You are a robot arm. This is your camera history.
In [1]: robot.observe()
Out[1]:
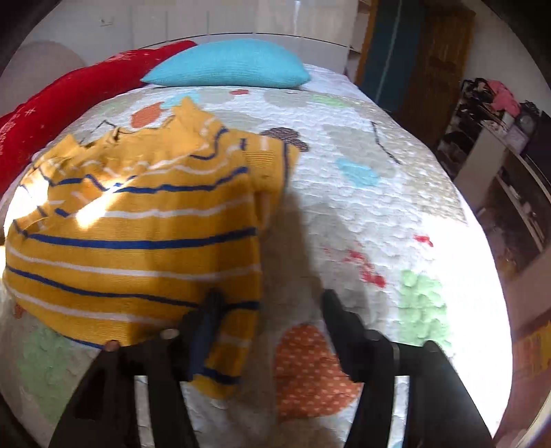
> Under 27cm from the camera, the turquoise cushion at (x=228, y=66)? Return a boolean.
False
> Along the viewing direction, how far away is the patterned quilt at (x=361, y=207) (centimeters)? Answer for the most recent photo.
18.6cm.
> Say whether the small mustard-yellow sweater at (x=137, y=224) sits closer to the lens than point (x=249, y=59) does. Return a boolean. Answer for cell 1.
True
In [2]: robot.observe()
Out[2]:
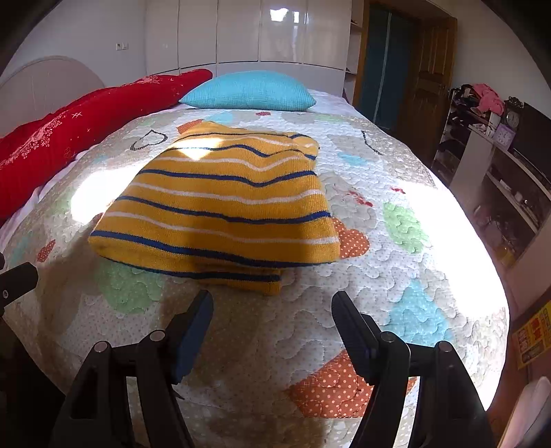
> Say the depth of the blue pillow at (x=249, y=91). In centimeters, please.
53.4cm.
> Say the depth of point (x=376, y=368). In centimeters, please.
6.1cm.
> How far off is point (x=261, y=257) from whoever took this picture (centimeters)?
15.4cm.
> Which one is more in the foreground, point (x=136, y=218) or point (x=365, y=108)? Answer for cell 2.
Point (x=136, y=218).
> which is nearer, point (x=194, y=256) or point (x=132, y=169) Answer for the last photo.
Point (x=194, y=256).
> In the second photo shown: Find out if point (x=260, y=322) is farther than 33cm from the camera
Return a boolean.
False
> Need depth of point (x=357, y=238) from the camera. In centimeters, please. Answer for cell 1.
16.3cm.
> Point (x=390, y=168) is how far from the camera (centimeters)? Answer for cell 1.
23.5cm.
